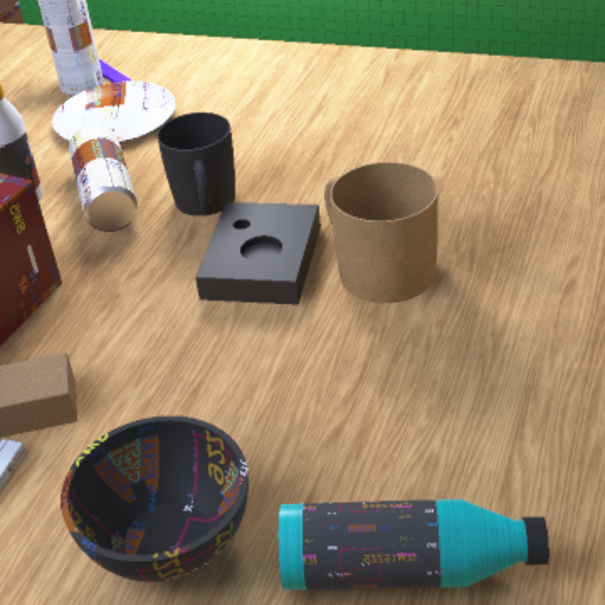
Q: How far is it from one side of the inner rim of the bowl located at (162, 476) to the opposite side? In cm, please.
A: 11.7 centimeters
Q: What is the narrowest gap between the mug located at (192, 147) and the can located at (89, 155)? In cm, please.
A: 3.5 centimeters
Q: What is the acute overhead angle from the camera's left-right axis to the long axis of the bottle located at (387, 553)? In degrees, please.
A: 1 deg
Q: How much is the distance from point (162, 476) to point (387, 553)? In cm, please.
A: 18.7 centimeters
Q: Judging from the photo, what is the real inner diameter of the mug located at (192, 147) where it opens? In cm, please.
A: 6.9 centimeters
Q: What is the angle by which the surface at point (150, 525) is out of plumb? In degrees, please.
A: 90 deg
